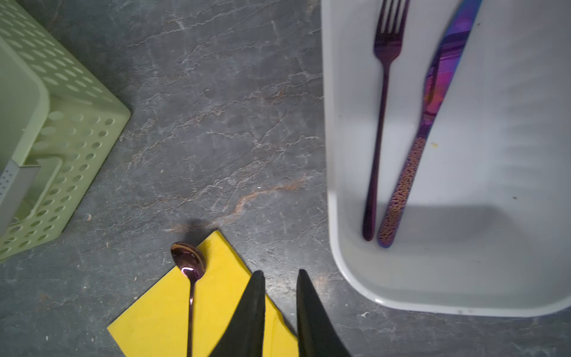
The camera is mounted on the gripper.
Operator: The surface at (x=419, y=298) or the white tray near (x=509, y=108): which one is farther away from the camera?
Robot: white tray near (x=509, y=108)
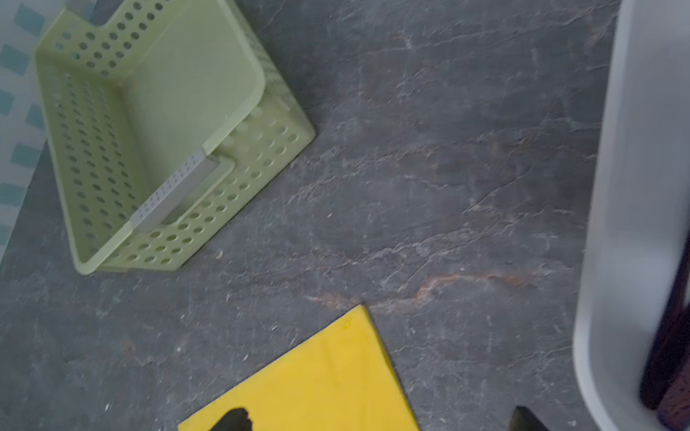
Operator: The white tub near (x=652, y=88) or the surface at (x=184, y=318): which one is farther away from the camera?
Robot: surface at (x=184, y=318)
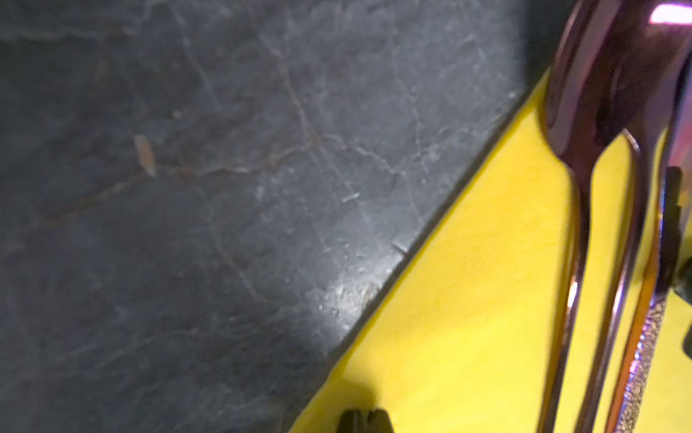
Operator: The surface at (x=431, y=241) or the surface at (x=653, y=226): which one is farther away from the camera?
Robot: surface at (x=653, y=226)
